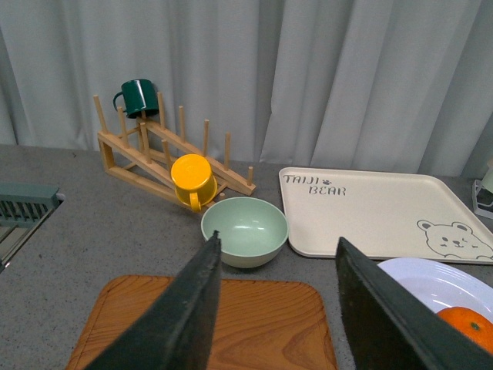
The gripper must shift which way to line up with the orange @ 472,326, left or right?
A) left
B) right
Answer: B) right
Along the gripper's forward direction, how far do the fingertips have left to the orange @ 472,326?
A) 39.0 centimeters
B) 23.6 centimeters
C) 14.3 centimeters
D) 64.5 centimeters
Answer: C) 14.3 centimeters
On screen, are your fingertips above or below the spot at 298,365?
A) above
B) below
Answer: A) above
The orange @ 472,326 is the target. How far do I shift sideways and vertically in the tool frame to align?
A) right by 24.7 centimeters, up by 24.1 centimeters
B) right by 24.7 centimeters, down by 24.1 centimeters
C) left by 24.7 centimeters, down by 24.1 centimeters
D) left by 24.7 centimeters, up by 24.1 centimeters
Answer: B) right by 24.7 centimeters, down by 24.1 centimeters
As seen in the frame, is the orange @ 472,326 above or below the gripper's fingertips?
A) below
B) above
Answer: A) below
